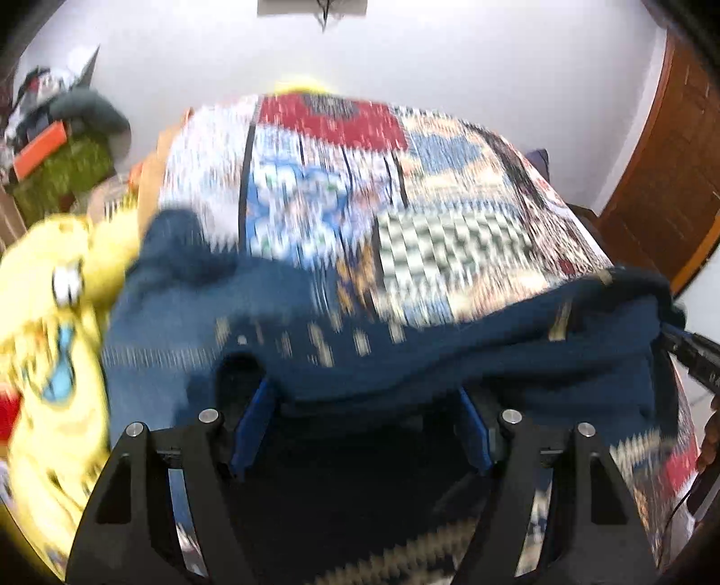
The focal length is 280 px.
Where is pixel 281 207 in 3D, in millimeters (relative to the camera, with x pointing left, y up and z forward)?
(89, 93, 291)

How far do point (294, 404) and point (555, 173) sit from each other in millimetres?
1837

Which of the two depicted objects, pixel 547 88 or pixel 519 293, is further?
pixel 547 88

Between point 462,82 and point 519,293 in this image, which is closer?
point 519,293

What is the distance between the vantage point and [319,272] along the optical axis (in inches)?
11.19

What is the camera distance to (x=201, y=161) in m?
0.25

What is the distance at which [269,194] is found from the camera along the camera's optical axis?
0.28 meters

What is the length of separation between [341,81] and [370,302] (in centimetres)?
104.4

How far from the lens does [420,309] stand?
232mm

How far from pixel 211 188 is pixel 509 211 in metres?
0.35

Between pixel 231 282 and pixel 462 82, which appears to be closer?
pixel 231 282

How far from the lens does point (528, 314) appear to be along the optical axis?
0.12 m

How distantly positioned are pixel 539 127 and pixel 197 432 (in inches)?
64.49

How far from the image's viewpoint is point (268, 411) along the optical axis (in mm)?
90

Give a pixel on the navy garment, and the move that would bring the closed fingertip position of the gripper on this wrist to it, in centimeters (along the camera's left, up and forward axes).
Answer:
(450, 360), offset (-3.8, 0.5, -2.1)

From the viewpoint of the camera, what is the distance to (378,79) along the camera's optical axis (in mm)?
870

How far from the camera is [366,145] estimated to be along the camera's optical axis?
0.38 m

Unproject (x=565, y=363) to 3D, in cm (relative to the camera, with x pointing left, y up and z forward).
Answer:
(-9.9, -3.6, 10.4)
